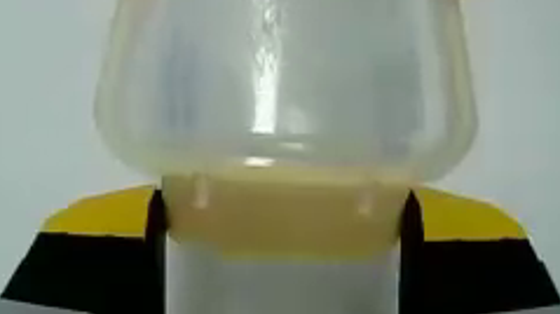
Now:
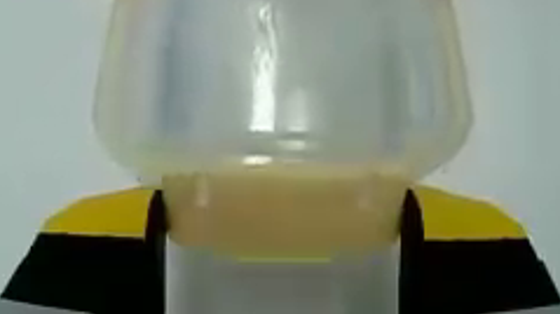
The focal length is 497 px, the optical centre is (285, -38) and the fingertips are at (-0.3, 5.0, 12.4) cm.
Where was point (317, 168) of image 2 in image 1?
[318, 171]
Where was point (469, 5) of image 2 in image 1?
[477, 11]
